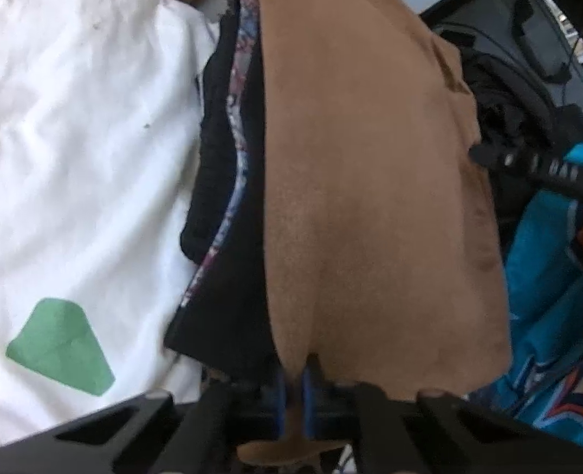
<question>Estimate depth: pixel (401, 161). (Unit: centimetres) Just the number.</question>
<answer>19.5</answer>
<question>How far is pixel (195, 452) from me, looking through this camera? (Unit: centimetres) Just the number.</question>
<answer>6.3</answer>
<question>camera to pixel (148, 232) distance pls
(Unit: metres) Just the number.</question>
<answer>0.204</answer>
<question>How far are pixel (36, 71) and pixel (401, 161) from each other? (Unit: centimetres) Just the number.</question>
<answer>22.2</answer>
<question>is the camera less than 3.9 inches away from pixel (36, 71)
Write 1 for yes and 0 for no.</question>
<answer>0</answer>
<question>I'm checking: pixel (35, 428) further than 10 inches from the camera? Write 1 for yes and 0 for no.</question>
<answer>0</answer>
